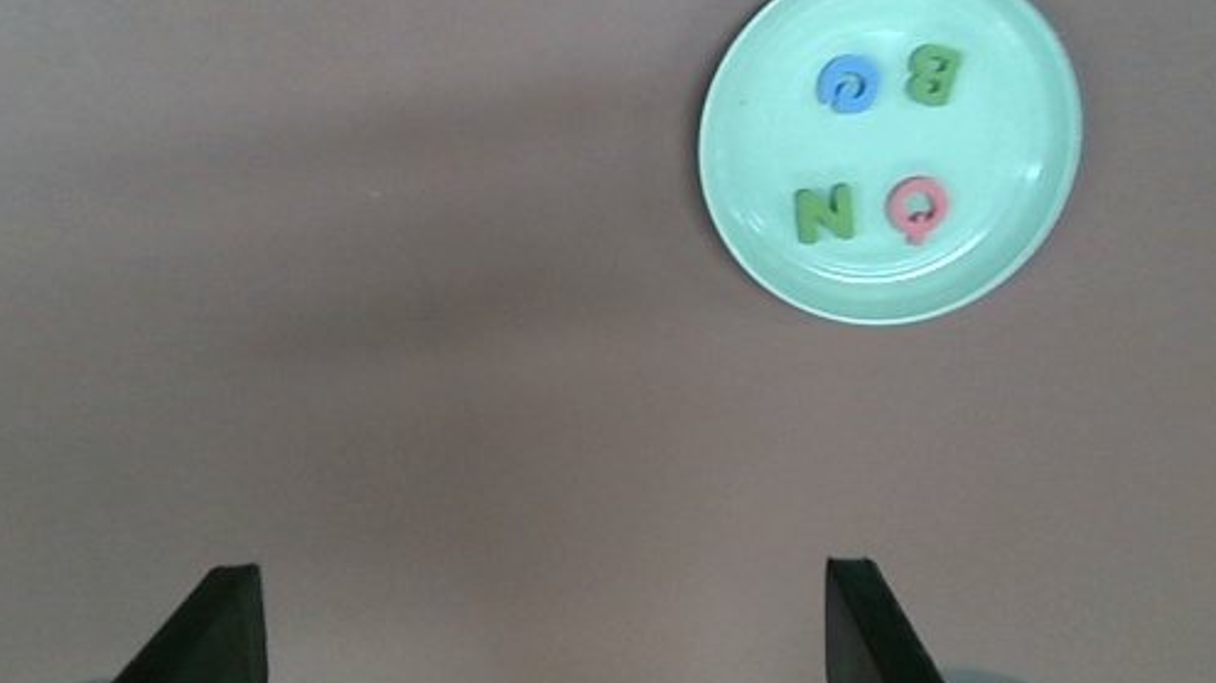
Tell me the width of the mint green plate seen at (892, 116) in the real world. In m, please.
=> 0.199 m
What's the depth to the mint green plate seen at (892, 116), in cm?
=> 51.9 cm
